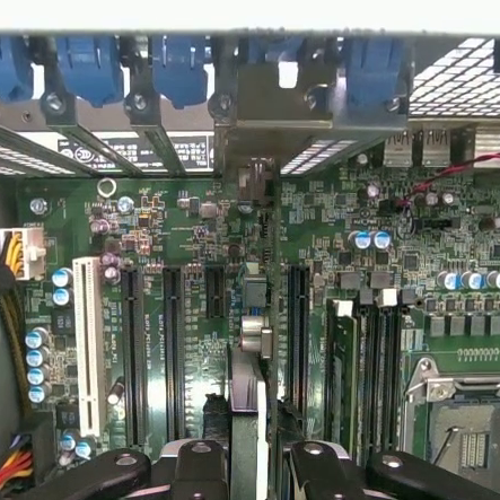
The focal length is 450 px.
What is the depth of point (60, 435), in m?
0.221
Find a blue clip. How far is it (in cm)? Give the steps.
Pixel: (180, 63)
Edges: (153, 72), (204, 71)
Size in the image = √((204 - 153)² + (72 - 71)²) = 51 px
Real size ≈ 1.1 cm
Distance from the camera = focal length · real size / size in the image = 450 · 1.1 / 51 = 9.7 cm
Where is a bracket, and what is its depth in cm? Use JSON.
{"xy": [270, 113], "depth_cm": 10.8}
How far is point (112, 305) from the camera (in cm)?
21.9
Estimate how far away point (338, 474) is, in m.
0.093
